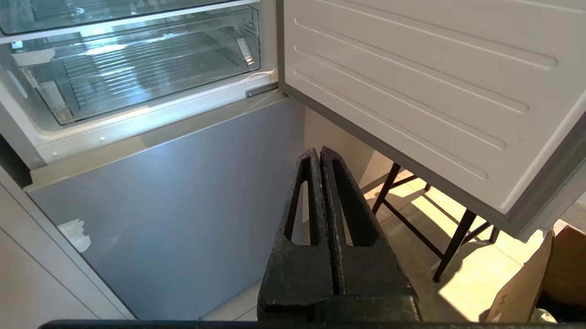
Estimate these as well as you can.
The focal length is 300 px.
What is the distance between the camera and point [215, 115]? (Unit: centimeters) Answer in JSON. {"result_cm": 68.8}
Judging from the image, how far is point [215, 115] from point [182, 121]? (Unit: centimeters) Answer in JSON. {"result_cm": 7.4}
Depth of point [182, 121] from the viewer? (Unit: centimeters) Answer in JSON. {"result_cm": 66.7}
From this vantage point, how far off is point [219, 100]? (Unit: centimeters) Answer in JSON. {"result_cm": 70.9}
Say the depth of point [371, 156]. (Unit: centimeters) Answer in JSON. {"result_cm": 133.5}
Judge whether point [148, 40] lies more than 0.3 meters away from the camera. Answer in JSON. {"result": true}
